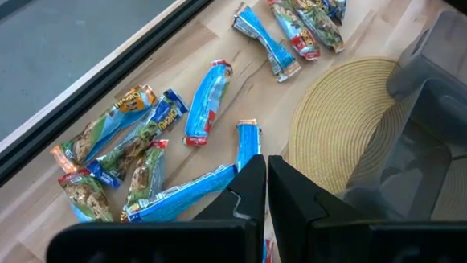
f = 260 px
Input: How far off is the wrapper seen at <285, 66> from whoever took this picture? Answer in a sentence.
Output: That's 15.1 in.
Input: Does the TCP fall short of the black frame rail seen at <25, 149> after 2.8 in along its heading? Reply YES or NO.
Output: YES
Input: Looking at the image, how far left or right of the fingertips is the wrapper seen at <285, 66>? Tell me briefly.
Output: Close to 2.1 in right.
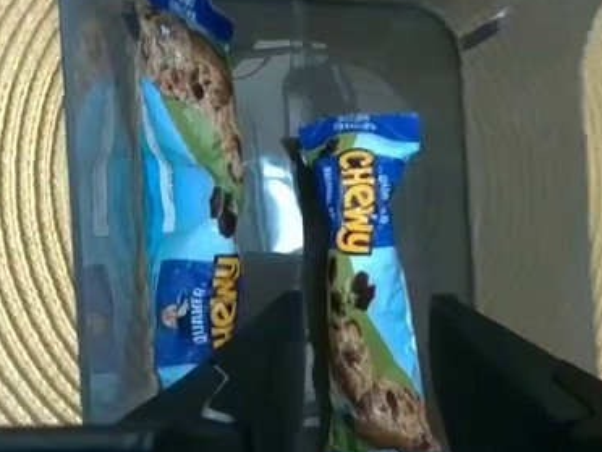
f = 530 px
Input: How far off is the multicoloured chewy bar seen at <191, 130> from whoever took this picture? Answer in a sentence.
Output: That's 5.9 in.
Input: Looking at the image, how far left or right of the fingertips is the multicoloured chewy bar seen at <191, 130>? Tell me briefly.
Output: Close to 1.9 in left.
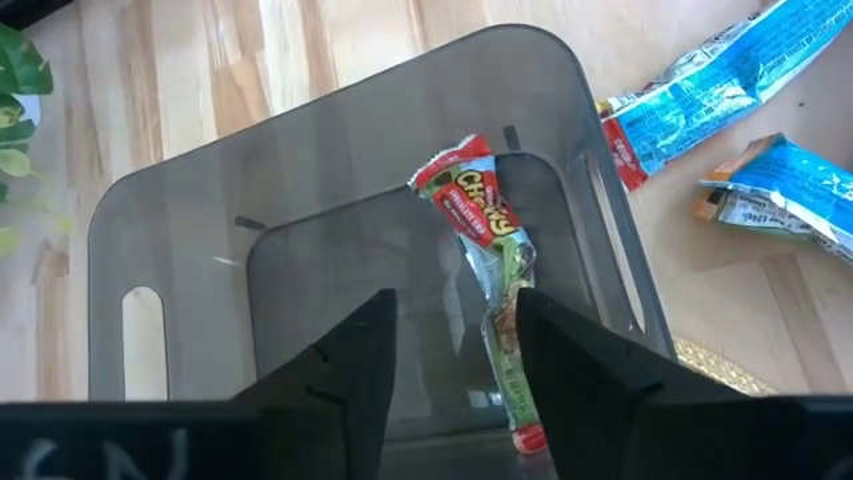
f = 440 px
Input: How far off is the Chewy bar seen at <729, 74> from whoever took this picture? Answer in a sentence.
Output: That's 6.4 in.
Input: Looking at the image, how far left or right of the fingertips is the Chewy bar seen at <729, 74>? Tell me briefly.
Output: Close to 4.2 in right.
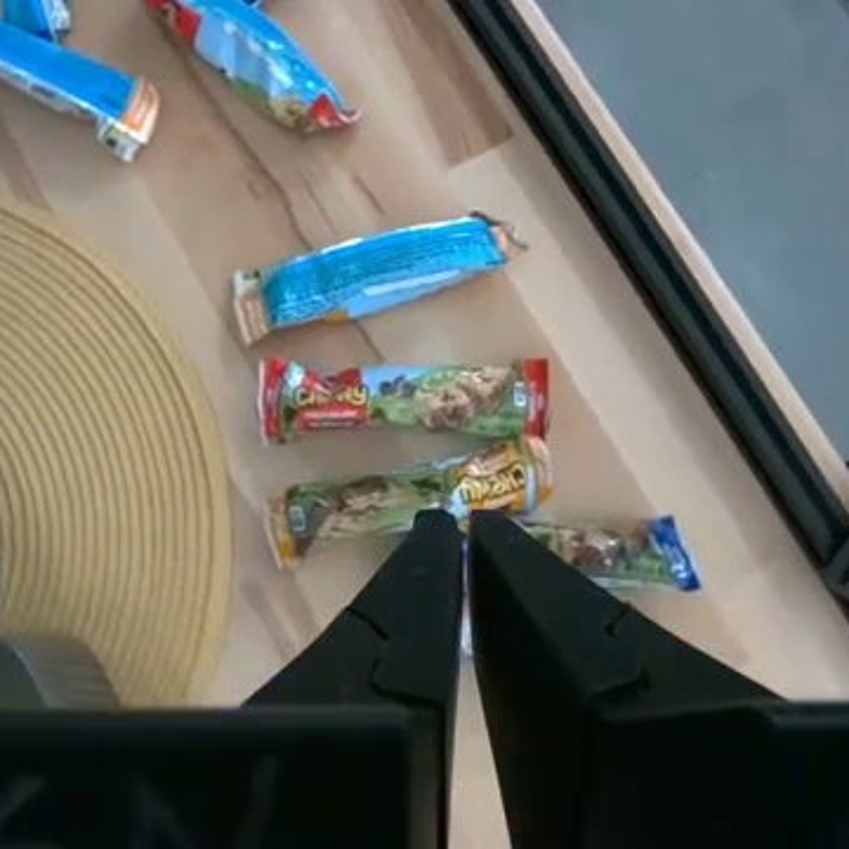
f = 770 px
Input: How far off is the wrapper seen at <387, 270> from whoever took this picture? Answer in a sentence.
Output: That's 13.8 in.
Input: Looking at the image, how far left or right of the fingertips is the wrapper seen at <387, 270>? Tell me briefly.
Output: Close to 0.7 in left.
